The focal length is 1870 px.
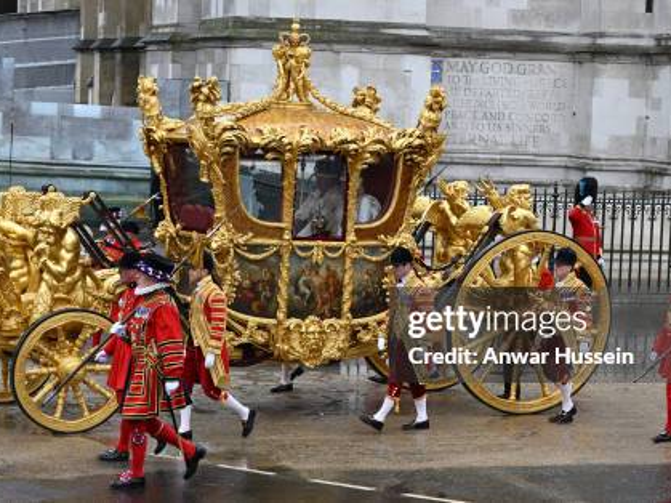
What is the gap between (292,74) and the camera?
14.1 m

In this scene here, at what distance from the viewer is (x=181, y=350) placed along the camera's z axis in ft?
38.1

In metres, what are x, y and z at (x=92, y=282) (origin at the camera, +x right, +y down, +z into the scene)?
(-1.78, 0.23, 13.59)

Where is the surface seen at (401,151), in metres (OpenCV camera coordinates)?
(0.49, -0.75, 14.00)

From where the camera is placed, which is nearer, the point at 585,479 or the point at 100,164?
the point at 585,479

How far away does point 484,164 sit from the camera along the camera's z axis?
85.9ft

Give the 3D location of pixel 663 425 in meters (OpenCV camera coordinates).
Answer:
(2.49, 1.32, 14.24)

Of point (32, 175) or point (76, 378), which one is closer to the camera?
point (76, 378)

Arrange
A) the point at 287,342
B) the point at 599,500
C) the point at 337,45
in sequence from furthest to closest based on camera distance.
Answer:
the point at 337,45, the point at 287,342, the point at 599,500

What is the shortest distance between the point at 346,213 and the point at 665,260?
36.7 ft

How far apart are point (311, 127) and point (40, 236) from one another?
215 cm

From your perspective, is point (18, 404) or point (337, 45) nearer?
point (18, 404)

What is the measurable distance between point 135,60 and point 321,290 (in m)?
18.3

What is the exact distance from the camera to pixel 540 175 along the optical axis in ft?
86.9

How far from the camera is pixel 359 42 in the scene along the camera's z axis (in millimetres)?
24791

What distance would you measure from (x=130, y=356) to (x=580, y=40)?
629 inches

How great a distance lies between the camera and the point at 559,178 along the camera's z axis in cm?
2652

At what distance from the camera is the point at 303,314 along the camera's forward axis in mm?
13951

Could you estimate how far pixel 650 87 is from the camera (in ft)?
86.1

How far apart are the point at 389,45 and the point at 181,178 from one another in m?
11.3

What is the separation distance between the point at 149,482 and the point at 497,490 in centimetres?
219

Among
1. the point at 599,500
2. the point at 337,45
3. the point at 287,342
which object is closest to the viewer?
the point at 599,500

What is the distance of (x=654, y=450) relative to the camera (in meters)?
13.2
